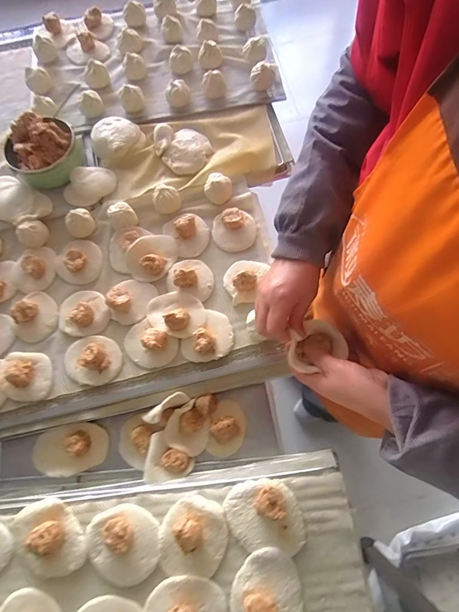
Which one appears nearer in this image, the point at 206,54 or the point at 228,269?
the point at 228,269

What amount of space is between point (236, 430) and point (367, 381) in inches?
10.79

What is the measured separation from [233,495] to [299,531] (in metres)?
0.099

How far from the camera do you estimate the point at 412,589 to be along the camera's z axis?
3.399 ft

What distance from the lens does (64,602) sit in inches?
17.38

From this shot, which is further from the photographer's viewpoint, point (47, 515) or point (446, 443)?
point (47, 515)

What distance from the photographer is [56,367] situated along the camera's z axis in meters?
0.595

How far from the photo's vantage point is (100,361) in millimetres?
578

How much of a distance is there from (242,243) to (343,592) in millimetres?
550

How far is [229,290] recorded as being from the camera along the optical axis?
0.617m

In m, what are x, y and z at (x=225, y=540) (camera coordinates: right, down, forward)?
(-0.006, 0.316, 0.452)

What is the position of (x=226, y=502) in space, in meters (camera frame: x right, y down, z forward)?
(-0.004, 0.274, 0.467)

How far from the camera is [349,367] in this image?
394mm

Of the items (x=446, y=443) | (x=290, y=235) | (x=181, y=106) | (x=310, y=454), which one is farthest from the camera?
(x=181, y=106)

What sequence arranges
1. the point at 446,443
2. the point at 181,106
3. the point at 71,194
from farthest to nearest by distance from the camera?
1. the point at 181,106
2. the point at 71,194
3. the point at 446,443

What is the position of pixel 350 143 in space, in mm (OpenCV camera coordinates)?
(142, -191, 393)

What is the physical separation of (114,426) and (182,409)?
13.4cm

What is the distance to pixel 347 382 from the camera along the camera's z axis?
15.38 inches

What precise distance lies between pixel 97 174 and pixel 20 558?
0.670 meters

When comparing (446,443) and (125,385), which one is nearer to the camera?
(446,443)

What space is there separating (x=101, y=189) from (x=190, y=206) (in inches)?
7.57

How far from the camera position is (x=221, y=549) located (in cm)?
44.7

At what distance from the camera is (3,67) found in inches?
34.04
